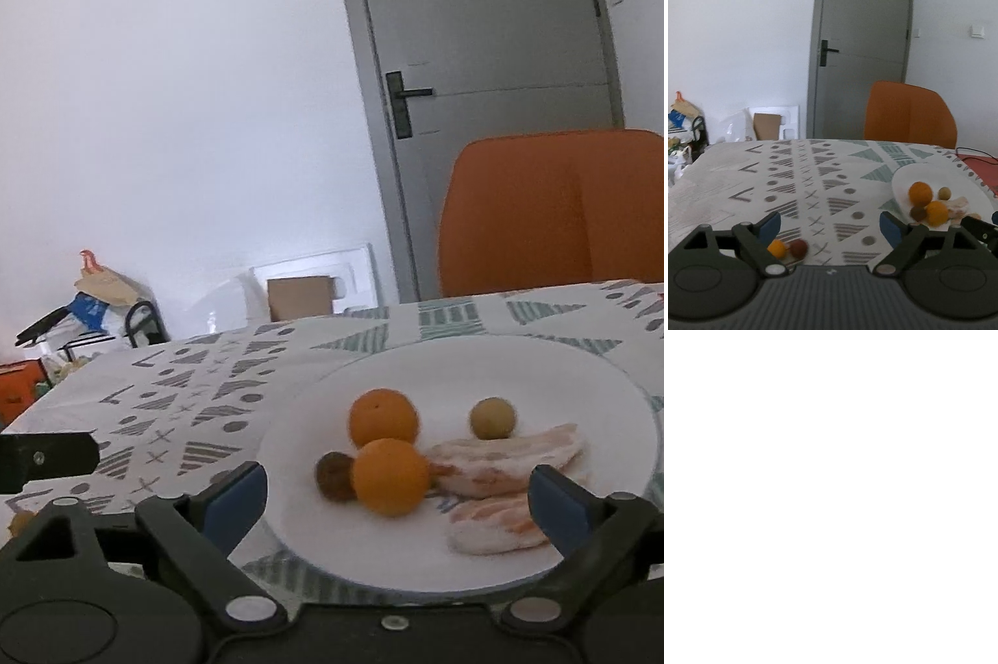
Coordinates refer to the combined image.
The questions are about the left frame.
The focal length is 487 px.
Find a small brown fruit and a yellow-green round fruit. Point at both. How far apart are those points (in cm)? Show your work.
Small brown fruit: pixel (335, 476), depth ≈ 24.3 cm
Yellow-green round fruit: pixel (491, 418), depth ≈ 26.6 cm
Difference across the image ≈ 8.9 cm
Depth difference = 26.6 - 24.3 = 2.3 cm
Straight-line distance = √(difference across the image² + depth difference²) = √(8.9² + 2.3²) = 9.2 cm
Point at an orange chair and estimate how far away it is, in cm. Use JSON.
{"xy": [586, 210], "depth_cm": 70.2}
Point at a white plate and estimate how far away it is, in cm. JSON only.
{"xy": [583, 379], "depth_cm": 26.8}
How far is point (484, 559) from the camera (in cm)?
19.1
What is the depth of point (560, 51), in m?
1.340
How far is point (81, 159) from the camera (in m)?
1.574
